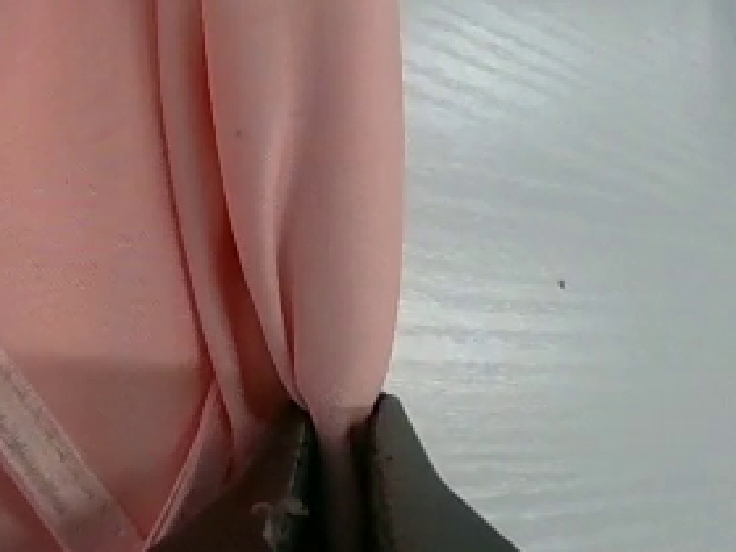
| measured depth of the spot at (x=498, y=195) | 19.9 cm. |
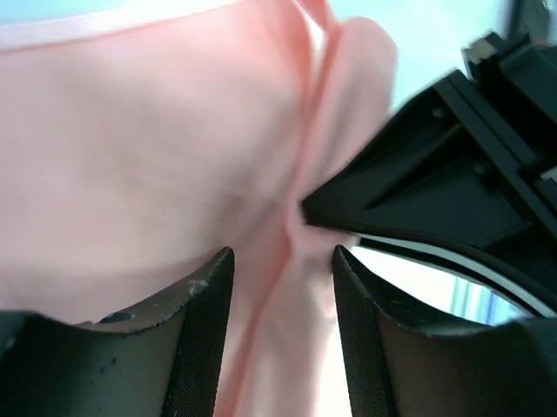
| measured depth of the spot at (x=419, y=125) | 13.9 cm. |
